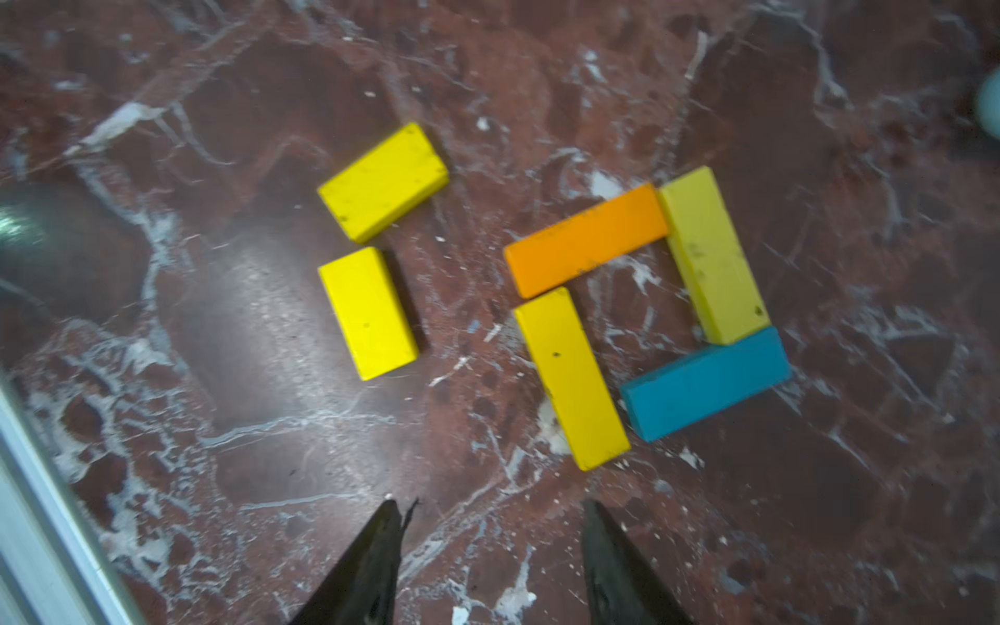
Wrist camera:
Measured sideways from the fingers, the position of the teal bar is 4.7 inches right.
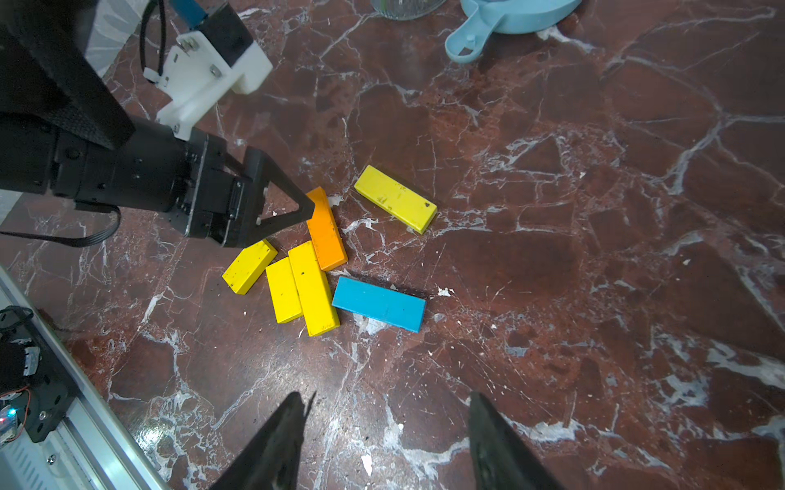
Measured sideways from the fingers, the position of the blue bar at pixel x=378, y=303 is 0.2 inches left.
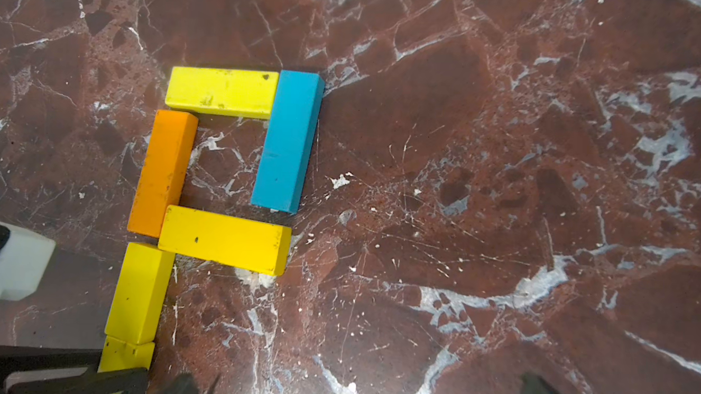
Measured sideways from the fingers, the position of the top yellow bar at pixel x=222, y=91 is 3.9 inches left.
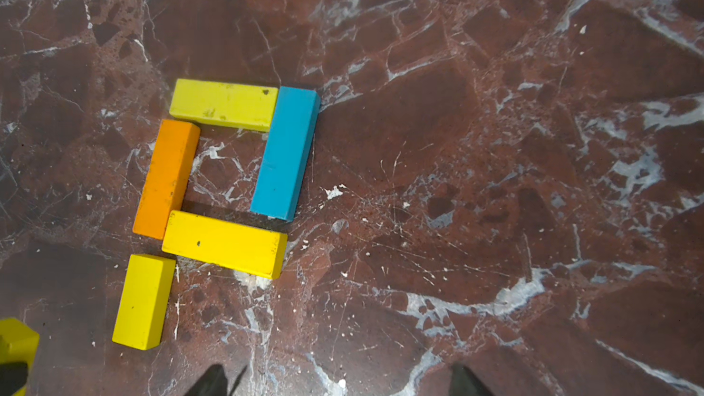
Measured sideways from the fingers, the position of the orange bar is 5.2 inches left.
